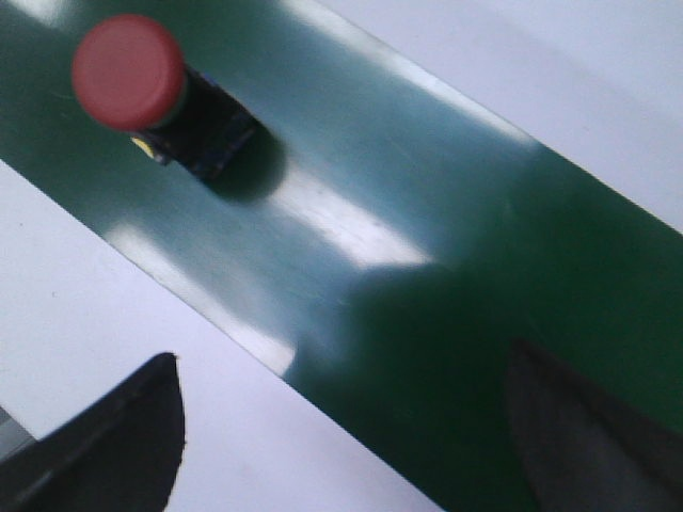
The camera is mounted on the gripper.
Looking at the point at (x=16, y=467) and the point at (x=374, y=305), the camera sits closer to the point at (x=16, y=467).
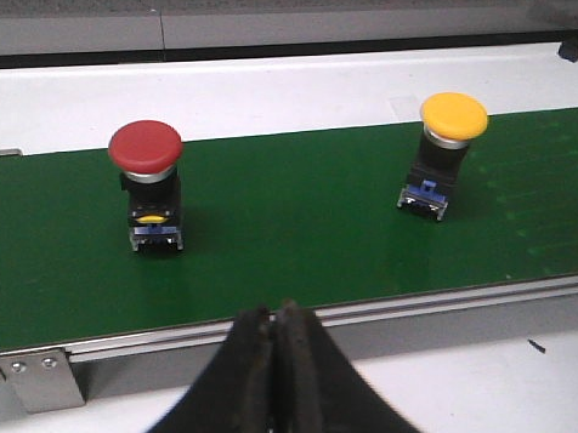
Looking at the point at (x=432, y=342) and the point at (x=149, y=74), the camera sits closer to the point at (x=432, y=342).
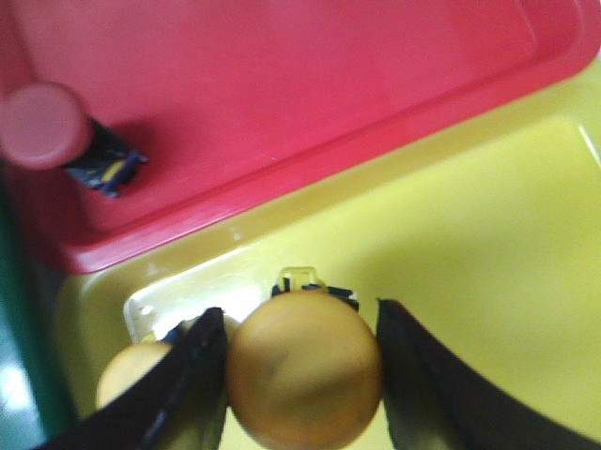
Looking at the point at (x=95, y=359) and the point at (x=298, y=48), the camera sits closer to the point at (x=95, y=359).
